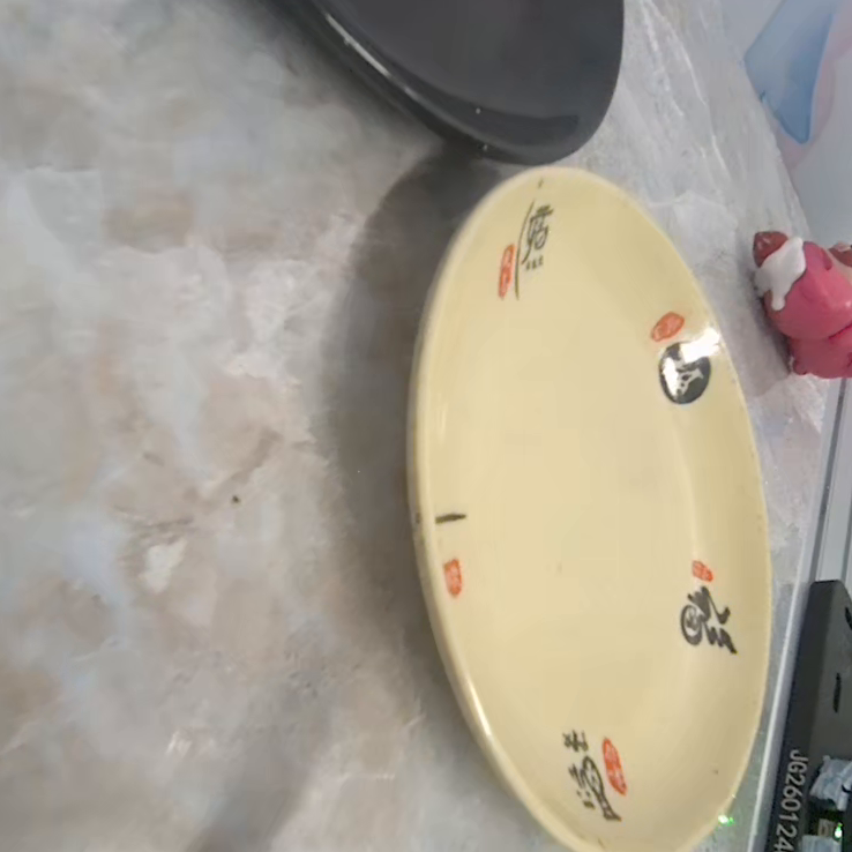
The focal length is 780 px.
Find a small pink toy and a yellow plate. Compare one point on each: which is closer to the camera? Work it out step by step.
Small pink toy: at (823, 305), depth ≈ 29.3 cm
Yellow plate: at (583, 522), depth ≈ 20.3 cm
Compare the depths: 20.3 < 29.3
Closer: yellow plate
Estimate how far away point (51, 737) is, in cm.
10.4
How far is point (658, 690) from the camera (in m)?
0.211
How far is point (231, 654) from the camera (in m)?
0.125
